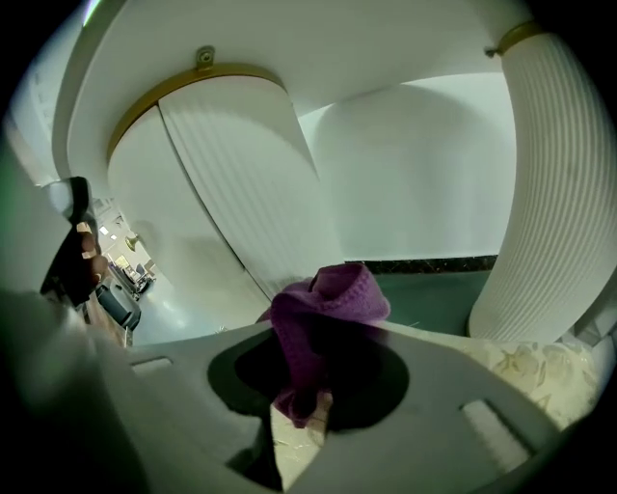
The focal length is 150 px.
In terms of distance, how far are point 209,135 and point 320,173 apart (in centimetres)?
46.1

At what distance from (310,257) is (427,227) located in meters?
0.507

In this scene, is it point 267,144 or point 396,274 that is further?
point 396,274

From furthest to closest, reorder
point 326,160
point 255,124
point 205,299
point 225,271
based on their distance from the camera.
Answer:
1. point 326,160
2. point 205,299
3. point 225,271
4. point 255,124

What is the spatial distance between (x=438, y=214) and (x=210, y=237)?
648mm

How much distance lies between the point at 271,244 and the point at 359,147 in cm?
44.9

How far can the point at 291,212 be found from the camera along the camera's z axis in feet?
0.638

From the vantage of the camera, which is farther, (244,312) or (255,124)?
(244,312)

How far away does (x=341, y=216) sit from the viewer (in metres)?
0.583

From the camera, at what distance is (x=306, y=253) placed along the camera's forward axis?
229 mm

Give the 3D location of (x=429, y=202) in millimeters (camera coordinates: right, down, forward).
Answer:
(418, -151, 416)

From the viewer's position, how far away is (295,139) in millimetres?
183

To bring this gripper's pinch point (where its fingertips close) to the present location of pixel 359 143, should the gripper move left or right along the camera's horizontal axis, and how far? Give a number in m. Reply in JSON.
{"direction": "right", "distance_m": 0.167}

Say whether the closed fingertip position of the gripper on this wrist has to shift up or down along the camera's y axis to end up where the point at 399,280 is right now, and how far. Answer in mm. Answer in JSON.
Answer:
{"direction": "down", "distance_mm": 109}

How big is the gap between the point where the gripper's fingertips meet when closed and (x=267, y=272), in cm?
9.8

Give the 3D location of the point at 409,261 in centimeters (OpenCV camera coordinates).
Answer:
(44.1, 7.4, 57.5)

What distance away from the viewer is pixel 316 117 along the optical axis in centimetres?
40.1

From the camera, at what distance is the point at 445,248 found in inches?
18.55

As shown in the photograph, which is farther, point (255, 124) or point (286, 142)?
point (286, 142)

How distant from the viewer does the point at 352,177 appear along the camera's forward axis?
0.479 meters

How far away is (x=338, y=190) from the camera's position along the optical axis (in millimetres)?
526

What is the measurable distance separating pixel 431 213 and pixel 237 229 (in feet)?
1.964

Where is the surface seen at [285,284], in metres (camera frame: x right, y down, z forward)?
(-0.036, 0.058, 0.211)

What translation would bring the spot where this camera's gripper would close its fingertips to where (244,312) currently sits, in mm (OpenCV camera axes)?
(-96, 51, 98)

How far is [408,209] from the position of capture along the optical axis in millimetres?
463

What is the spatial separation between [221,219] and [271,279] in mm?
101

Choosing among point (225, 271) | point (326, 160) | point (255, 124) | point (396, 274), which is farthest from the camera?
point (396, 274)
